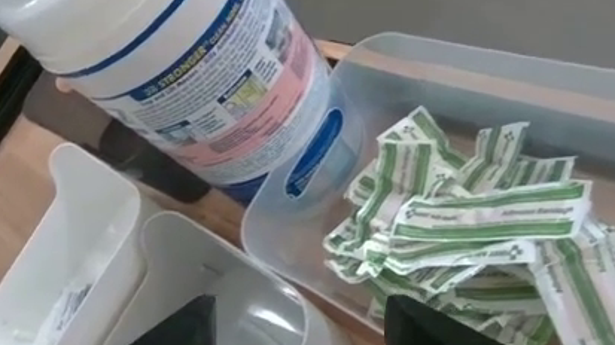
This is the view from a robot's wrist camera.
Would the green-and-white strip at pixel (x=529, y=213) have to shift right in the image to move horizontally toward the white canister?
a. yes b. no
b

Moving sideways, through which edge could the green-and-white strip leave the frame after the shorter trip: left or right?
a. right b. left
a

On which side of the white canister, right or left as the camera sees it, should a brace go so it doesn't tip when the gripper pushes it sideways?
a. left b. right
a

